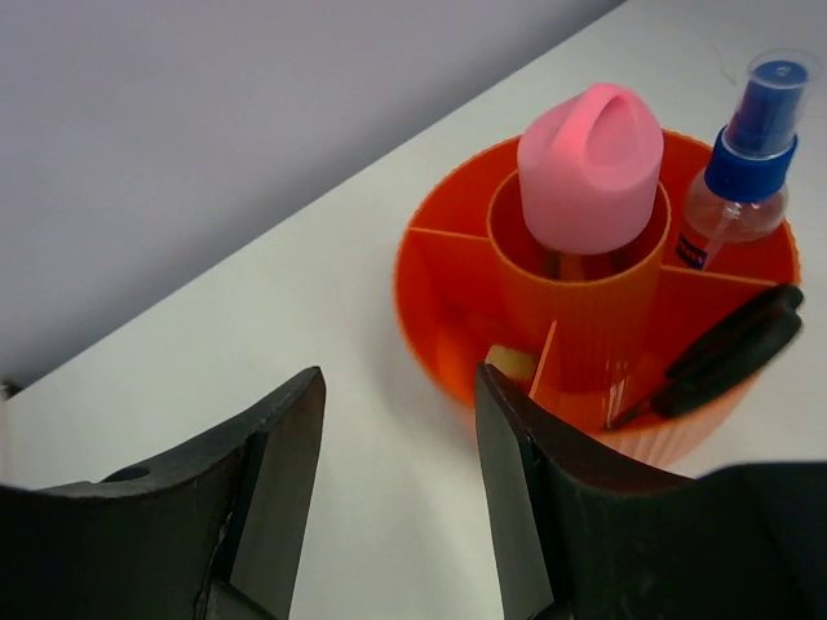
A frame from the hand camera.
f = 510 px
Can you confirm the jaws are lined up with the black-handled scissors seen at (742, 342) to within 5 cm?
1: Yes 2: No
2: No
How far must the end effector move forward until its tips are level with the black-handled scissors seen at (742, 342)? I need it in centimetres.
1.2 cm.
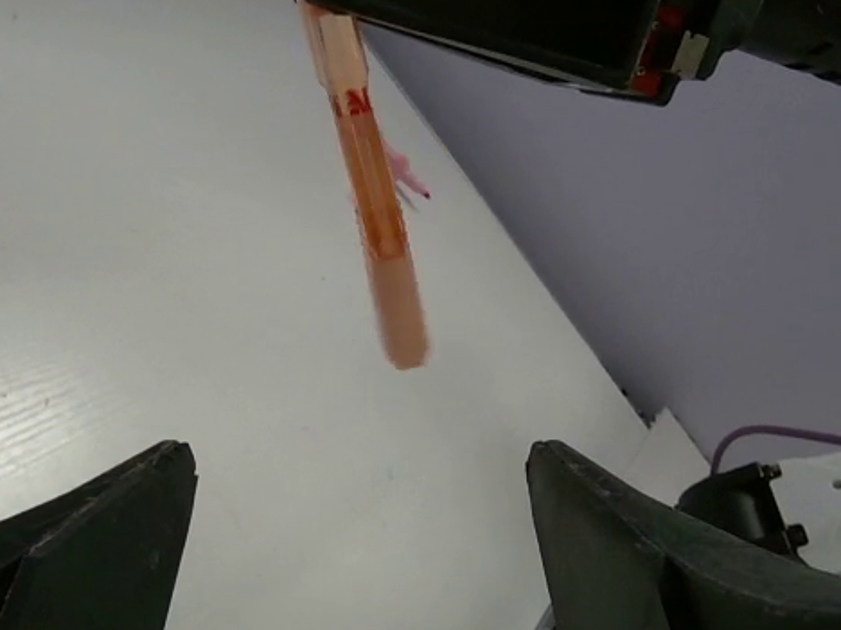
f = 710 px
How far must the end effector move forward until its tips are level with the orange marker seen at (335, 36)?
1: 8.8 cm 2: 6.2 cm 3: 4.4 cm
1: 8.8 cm
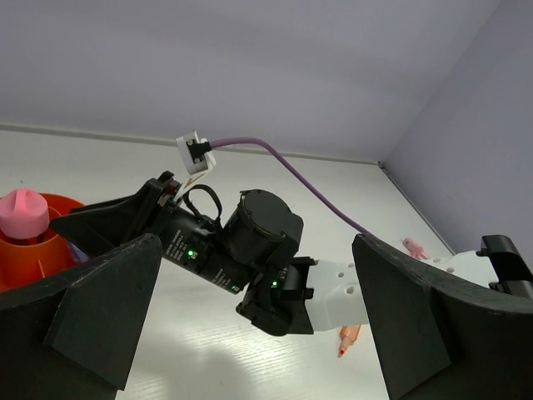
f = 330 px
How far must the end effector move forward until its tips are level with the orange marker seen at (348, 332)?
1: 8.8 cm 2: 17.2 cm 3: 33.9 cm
1: 8.8 cm
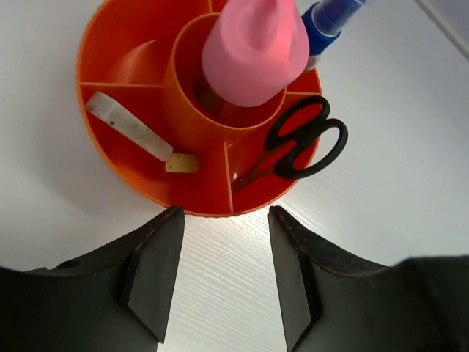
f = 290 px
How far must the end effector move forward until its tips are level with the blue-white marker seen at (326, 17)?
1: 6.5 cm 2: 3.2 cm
1: 6.5 cm
